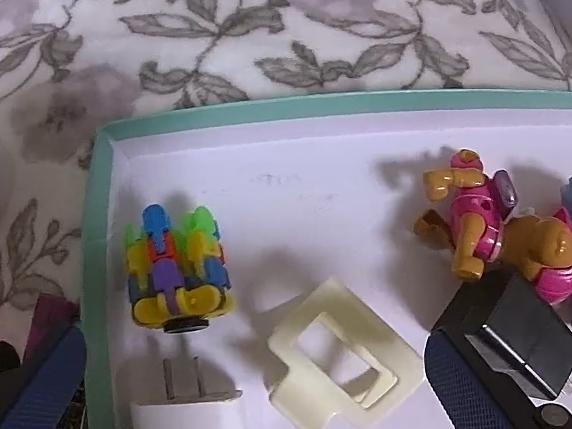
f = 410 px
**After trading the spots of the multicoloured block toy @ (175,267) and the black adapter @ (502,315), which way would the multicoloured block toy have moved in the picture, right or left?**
right

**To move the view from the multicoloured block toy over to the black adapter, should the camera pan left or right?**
right

